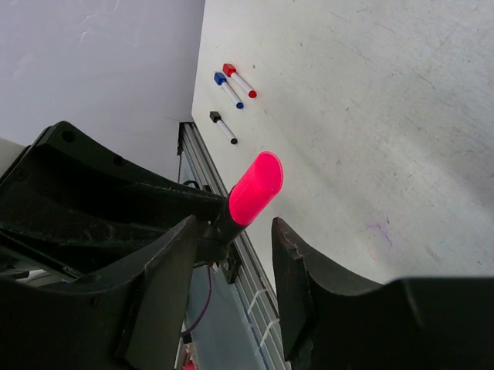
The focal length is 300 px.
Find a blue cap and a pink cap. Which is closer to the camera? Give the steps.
Blue cap: at (220, 79), depth ≈ 47.4 cm
Pink cap: at (261, 183), depth ≈ 13.9 cm
Depths: 13.9 < 47.4
Closer to the camera: pink cap
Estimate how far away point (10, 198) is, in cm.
14.9
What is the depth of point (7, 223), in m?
0.143
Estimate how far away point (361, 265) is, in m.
0.244
